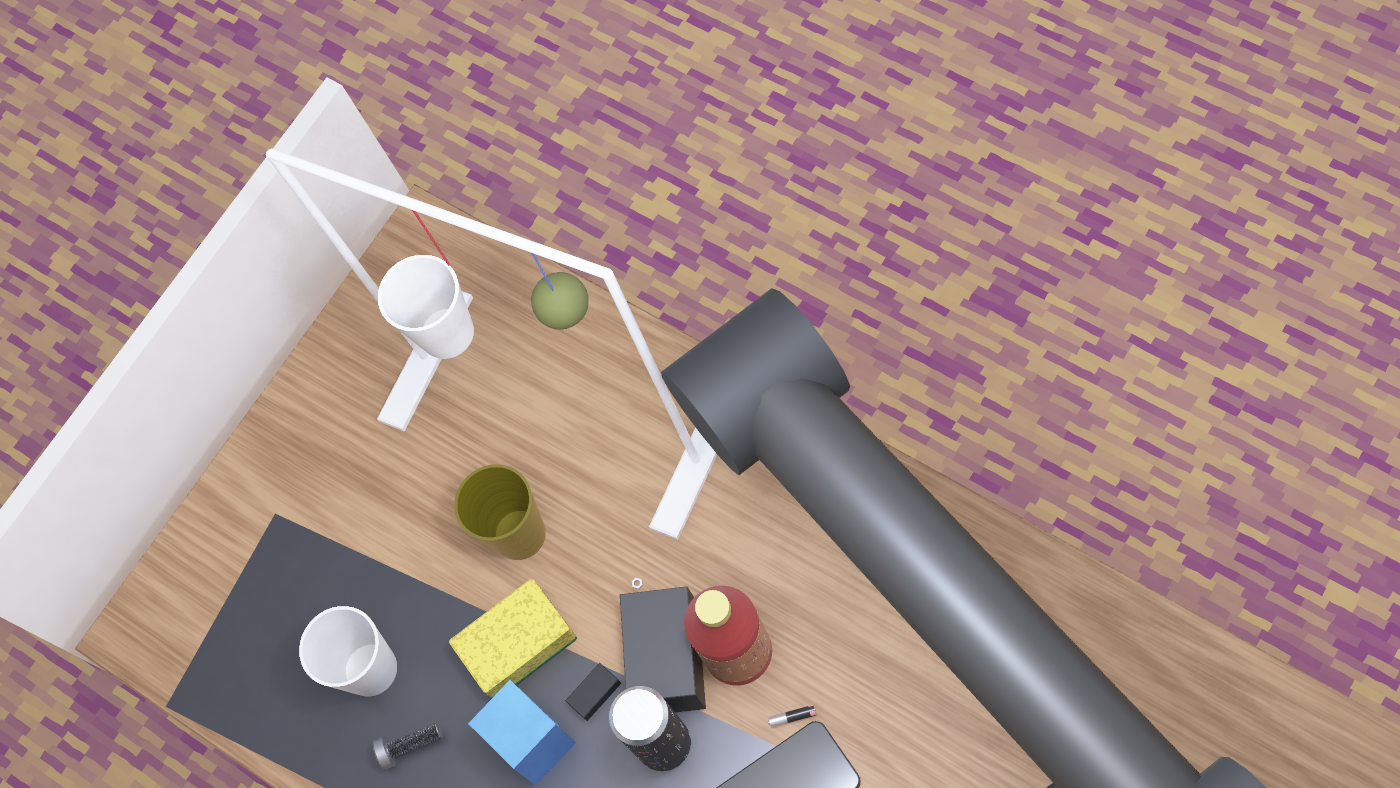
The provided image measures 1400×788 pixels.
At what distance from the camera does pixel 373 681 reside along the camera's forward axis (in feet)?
5.982

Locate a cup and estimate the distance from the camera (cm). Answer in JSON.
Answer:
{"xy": [424, 303], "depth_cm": 171.8}

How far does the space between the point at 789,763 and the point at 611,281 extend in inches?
21.11

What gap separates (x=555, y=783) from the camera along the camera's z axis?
1.817 meters

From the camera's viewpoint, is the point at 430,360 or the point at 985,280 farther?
the point at 985,280

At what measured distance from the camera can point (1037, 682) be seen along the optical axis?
1297 mm

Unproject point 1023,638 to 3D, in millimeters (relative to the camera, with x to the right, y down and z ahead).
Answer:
(220, 167, 1312)

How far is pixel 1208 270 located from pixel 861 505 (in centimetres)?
161.8

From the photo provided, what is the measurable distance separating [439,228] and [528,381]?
0.686 feet

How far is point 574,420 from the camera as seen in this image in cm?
194.8

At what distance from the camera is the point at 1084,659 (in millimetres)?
1314

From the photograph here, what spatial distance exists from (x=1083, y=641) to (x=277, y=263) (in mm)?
901

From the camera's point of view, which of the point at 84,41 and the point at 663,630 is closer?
the point at 663,630

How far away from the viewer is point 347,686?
1.792 meters

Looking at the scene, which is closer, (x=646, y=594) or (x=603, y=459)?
(x=646, y=594)

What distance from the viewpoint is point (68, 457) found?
185.2 cm

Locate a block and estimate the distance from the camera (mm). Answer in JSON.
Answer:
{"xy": [522, 733], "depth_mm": 1750}

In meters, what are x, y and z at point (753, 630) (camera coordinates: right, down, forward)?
(0.048, 0.211, 1.720)

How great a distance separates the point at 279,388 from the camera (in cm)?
201.3
